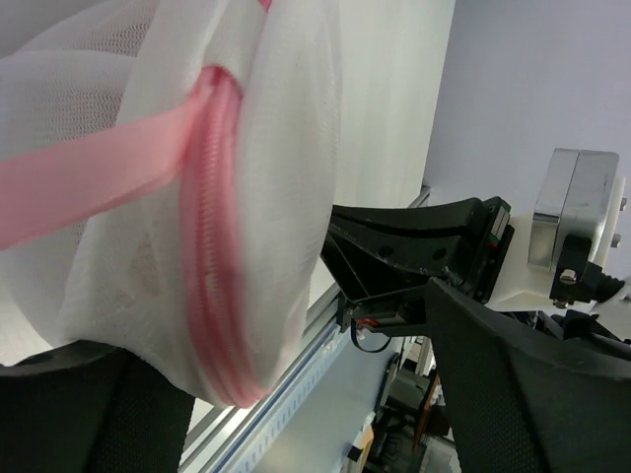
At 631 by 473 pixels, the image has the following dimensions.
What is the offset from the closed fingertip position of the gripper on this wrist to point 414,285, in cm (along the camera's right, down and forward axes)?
(5.3, 0.7, 6.2)

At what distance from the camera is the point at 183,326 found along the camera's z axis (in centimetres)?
8.7

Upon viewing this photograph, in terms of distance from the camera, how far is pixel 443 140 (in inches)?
29.42

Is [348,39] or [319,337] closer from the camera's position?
[348,39]

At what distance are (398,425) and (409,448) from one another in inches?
12.40

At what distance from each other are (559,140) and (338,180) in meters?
0.474

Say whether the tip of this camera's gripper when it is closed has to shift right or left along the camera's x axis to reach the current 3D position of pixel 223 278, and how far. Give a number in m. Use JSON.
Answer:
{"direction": "left", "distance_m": 0.020}

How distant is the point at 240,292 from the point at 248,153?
1.21 inches

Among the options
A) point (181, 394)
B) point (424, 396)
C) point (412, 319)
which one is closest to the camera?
point (181, 394)

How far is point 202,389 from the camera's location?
0.094 m

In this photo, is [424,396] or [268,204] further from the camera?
[424,396]

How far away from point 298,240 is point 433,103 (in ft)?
2.007

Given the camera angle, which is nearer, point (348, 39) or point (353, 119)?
point (348, 39)

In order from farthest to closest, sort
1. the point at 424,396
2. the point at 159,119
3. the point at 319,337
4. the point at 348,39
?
the point at 424,396, the point at 319,337, the point at 348,39, the point at 159,119

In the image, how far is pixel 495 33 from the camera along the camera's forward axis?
63.3cm

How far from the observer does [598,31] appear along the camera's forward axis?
1.873 ft

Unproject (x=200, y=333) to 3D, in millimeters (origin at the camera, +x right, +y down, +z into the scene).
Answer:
(-27, 22, 88)

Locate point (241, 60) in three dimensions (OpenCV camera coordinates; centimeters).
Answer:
(-1.7, -3.8, 8.2)

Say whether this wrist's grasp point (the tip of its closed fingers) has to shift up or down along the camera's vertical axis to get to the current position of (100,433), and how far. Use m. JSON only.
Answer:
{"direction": "down", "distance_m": 0.019}

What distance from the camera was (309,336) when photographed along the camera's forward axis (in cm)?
44.9

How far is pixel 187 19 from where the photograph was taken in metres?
0.079

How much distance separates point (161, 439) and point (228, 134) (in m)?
0.081

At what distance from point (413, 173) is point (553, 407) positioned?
2.049 ft

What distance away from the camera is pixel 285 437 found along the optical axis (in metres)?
0.471

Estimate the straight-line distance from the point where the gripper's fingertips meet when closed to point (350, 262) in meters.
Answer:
0.096

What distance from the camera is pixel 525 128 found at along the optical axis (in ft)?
2.197

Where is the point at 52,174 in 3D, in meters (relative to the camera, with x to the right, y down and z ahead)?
(-0.052, -0.012, 0.074)
